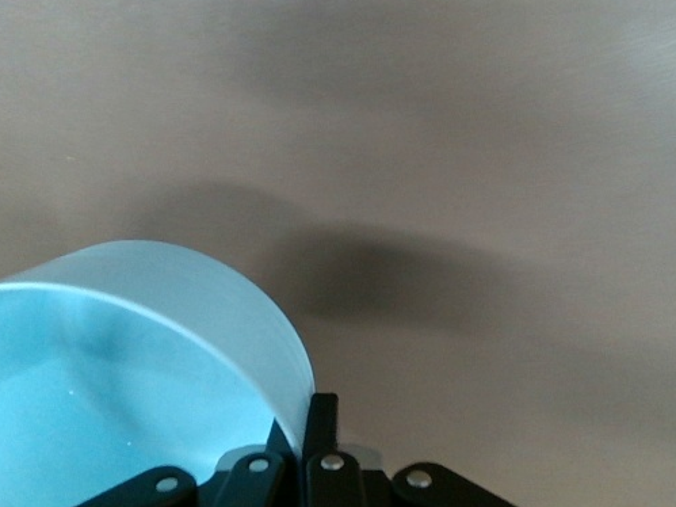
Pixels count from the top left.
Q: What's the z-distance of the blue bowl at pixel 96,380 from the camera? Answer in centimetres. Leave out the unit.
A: 18.4
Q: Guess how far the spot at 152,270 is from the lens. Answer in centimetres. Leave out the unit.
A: 13.0
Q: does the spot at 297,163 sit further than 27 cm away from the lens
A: No.
